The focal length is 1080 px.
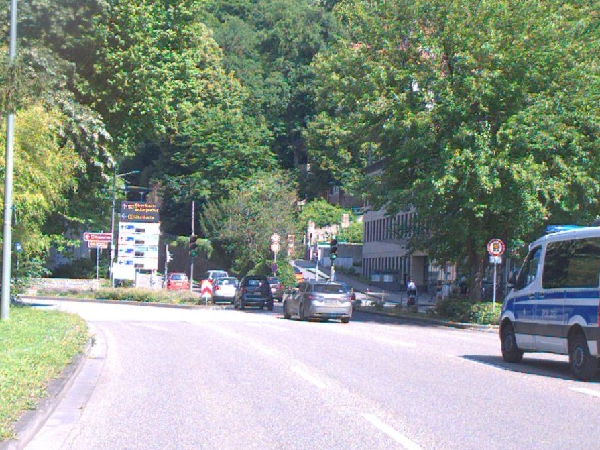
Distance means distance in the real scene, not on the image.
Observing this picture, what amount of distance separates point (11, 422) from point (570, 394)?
756 centimetres

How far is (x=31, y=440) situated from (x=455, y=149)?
31.1 meters

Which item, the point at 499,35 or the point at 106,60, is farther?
the point at 106,60

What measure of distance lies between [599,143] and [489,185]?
5.56 m

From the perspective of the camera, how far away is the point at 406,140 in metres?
44.2

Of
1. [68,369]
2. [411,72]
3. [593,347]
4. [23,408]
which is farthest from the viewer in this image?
[411,72]

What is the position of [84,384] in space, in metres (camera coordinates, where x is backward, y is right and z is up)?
(-14.69, -2.96, -2.09)

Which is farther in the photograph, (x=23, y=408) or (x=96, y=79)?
(x=96, y=79)

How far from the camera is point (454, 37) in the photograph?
130 ft

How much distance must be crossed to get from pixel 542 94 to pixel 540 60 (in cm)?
402

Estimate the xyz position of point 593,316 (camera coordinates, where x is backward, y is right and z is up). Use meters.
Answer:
(-16.87, 4.53, -1.34)

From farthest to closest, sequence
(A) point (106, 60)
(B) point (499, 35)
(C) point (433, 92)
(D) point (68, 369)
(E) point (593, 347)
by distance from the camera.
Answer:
(A) point (106, 60), (C) point (433, 92), (B) point (499, 35), (E) point (593, 347), (D) point (68, 369)

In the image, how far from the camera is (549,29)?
3732 cm

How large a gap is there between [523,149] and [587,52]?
6.89 meters

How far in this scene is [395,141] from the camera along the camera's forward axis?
152ft

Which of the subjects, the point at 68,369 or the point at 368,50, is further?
the point at 368,50

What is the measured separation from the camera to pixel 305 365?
18.3m

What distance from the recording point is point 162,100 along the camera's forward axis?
71.0 meters

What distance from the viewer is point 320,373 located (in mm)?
16793

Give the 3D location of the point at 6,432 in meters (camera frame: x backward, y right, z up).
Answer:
(-9.04, -2.49, -1.68)

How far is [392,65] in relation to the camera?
1676 inches

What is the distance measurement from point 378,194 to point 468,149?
172 inches

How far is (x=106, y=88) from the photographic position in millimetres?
69749
